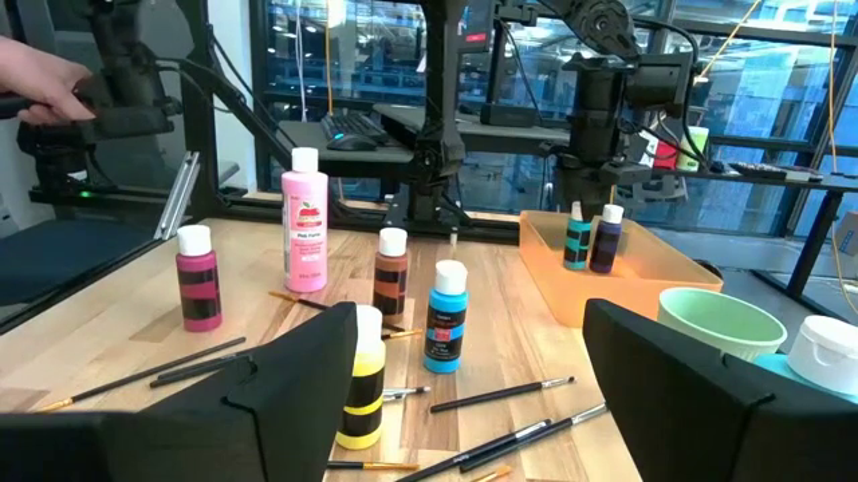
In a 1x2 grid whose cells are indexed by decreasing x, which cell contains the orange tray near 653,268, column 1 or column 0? Column 0
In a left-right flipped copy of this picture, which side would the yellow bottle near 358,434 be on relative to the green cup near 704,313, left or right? Right
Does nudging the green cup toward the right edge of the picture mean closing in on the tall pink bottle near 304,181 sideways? No
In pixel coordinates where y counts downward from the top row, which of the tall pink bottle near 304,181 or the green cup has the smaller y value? The tall pink bottle
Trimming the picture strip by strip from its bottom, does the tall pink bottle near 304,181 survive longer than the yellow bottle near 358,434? Yes
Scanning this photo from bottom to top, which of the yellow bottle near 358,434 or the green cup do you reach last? The green cup
